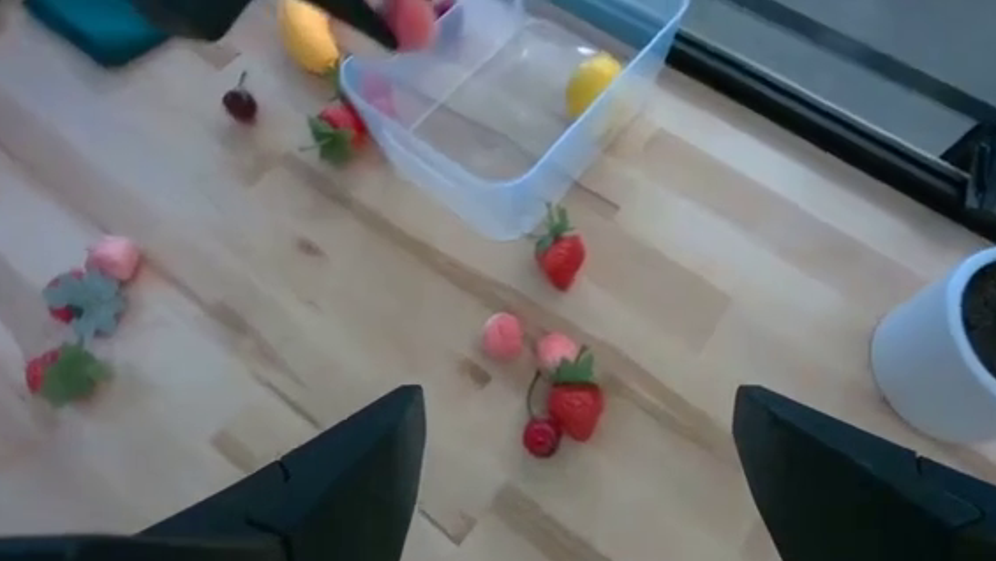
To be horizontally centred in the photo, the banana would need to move right.
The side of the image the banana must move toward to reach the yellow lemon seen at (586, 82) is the right.
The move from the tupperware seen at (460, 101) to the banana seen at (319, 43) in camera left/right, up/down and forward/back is 10 cm to the left, 4 cm up and 1 cm back.
